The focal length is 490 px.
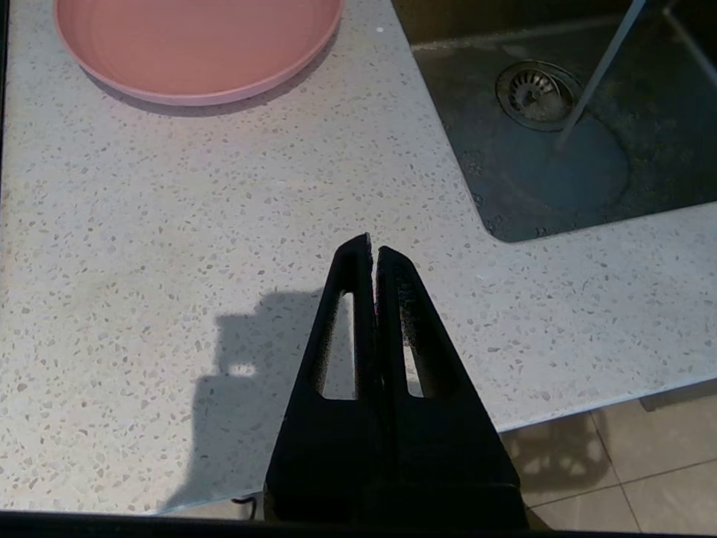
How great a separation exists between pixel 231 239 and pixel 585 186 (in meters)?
0.478

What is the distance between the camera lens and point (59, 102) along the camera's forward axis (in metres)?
0.310

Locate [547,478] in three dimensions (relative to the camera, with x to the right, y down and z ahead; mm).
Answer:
(369, 412, 978)

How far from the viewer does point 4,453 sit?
22.5 centimetres

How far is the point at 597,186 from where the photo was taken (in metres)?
0.605

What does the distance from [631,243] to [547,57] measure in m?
0.484

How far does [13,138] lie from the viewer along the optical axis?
0.296 meters

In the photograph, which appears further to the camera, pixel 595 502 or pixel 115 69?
pixel 595 502

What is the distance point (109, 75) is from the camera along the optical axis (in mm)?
306

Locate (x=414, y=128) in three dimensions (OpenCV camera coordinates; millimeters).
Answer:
(36, -94, 330)

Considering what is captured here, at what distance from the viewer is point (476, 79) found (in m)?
0.662

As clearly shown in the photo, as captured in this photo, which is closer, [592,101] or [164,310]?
[164,310]

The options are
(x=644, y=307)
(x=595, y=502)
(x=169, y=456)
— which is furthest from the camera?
(x=595, y=502)

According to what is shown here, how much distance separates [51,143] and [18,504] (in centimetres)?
21.2

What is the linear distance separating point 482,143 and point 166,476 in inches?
20.62

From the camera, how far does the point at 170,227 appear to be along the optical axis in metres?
0.281

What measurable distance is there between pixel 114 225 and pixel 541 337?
25.4cm

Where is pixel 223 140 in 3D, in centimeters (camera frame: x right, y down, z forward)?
(-8.8, -8.3, 31.0)

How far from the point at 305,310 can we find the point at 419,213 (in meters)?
0.093

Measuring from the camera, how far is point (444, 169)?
31.8cm

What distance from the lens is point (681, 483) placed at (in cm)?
101.4

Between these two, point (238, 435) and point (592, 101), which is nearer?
point (238, 435)

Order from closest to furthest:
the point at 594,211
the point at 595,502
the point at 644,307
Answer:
the point at 644,307
the point at 594,211
the point at 595,502
